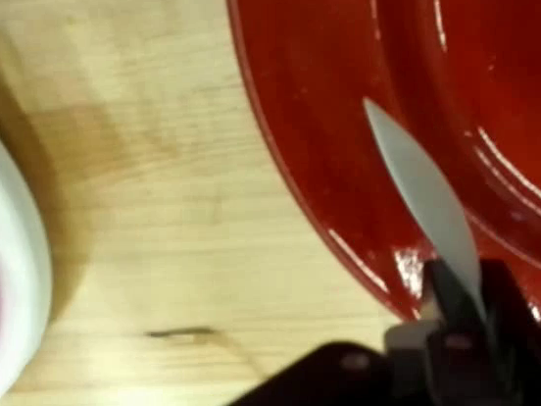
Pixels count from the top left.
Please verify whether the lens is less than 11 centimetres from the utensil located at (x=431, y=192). nope
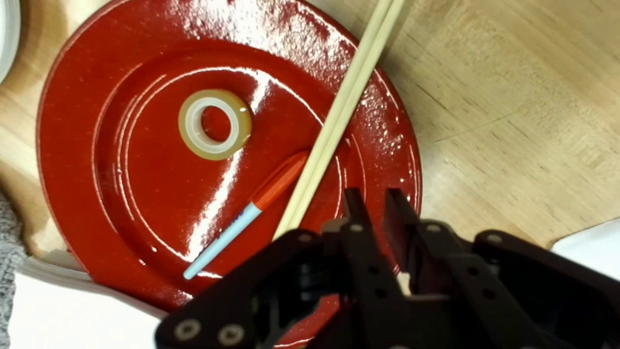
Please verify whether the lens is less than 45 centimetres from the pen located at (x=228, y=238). yep
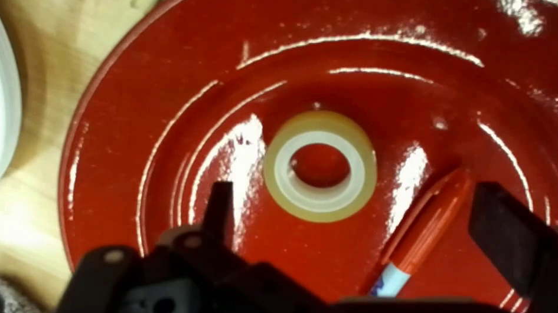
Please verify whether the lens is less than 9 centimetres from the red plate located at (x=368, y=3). nope
